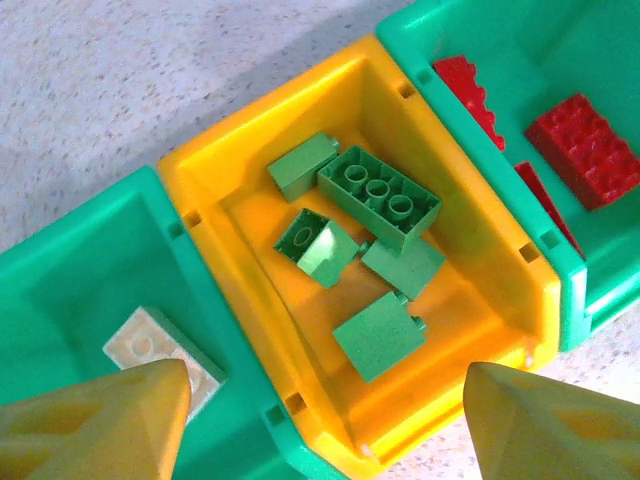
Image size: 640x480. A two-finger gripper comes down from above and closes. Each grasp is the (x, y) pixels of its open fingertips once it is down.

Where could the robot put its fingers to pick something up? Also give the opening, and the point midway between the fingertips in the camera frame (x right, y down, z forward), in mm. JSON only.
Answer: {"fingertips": [[355, 298], [408, 363]], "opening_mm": 46, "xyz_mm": [35, 52, 222]}

